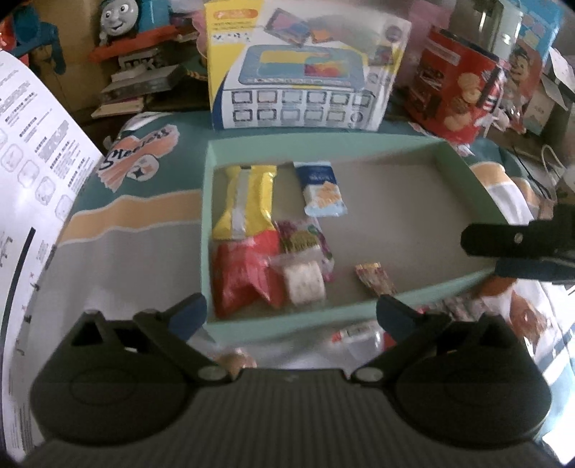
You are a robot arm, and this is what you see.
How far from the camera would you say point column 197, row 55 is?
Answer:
0.470 meters.
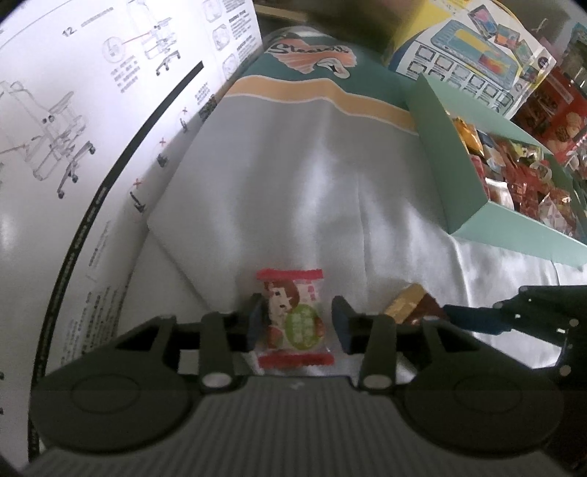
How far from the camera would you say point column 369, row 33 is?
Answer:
0.449 meters.
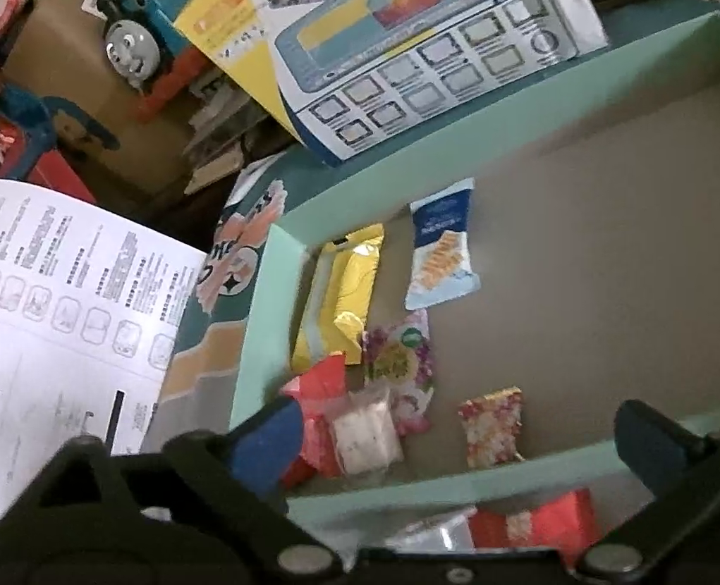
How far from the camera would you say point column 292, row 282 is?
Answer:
0.435 meters.
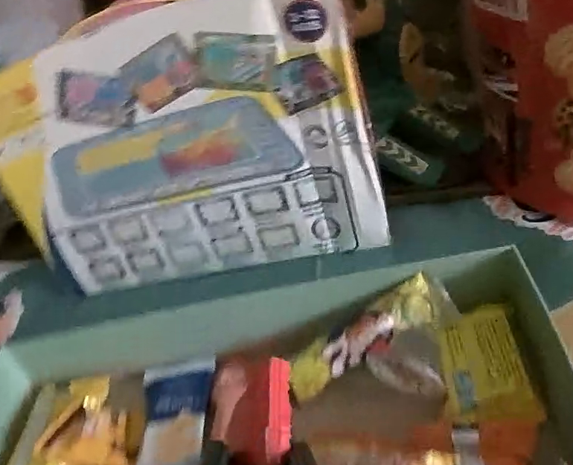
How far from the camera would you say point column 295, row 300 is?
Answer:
0.355 meters.
